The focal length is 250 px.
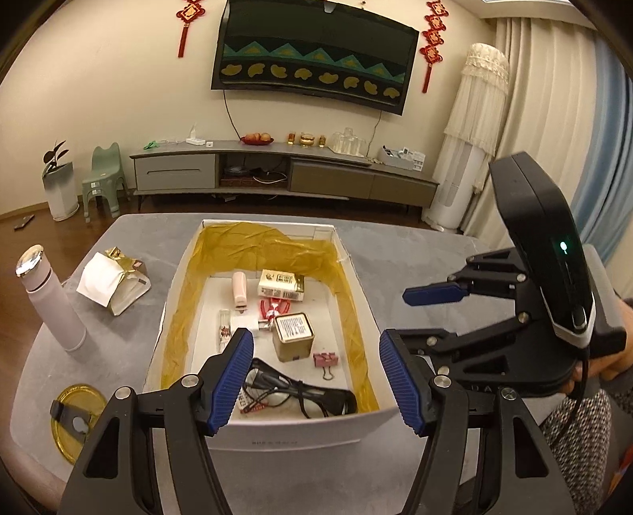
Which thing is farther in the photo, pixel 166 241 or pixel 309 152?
pixel 309 152

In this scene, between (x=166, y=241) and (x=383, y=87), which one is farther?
(x=383, y=87)

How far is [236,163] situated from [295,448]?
186.7cm

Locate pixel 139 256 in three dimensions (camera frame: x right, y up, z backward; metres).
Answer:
(-0.390, 0.007, -0.439)

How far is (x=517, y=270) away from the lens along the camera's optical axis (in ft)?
0.45

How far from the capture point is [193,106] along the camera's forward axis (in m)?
1.38

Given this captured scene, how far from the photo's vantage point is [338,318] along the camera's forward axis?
0.39m

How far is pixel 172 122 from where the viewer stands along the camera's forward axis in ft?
4.59

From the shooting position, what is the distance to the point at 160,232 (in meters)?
0.52

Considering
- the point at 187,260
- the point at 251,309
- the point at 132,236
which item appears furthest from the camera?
the point at 132,236

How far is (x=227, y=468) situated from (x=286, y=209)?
164.3 centimetres

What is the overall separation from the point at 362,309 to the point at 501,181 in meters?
0.23

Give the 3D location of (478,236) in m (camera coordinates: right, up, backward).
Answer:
(1.473, 0.202, -1.876)

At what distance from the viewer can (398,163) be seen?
6.066 feet

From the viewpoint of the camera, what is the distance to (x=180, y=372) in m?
0.24

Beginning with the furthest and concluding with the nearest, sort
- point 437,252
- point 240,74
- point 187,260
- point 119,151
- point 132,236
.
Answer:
1. point 119,151
2. point 240,74
3. point 437,252
4. point 132,236
5. point 187,260

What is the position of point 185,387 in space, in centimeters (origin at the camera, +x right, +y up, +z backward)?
(-4.6, -4.5, -6.8)

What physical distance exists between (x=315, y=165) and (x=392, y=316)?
4.276 ft

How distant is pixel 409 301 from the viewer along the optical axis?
20.2cm

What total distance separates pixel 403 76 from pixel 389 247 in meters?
1.64

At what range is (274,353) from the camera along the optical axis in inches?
12.87

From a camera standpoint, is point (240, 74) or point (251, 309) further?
point (240, 74)

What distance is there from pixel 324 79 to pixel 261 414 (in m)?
1.83
